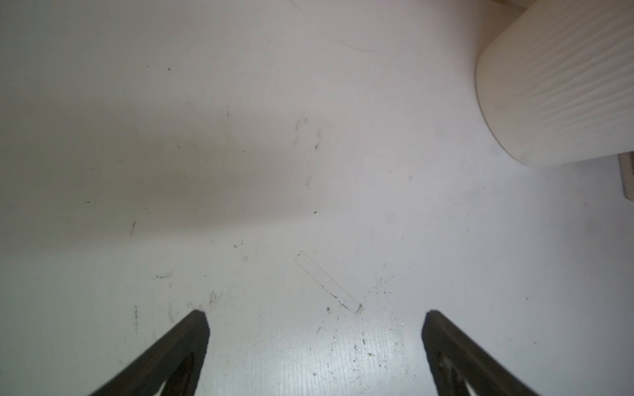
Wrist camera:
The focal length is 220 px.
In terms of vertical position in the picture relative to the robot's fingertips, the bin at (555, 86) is further up.
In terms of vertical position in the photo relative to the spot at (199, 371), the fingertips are further up.
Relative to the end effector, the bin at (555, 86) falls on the right.
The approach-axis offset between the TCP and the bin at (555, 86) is 23 cm.
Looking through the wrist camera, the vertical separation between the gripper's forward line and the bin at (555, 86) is 8 cm up.
